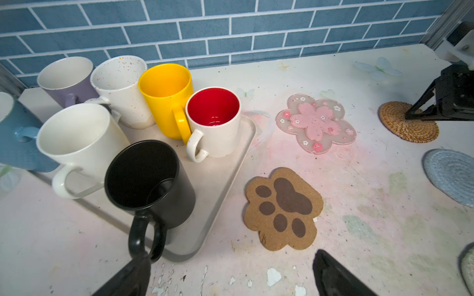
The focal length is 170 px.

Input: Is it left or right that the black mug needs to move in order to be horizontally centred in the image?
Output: right
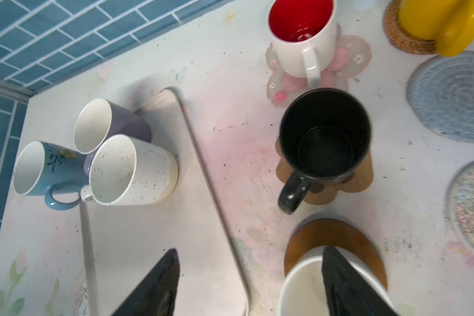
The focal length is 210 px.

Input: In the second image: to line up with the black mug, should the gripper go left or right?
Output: right
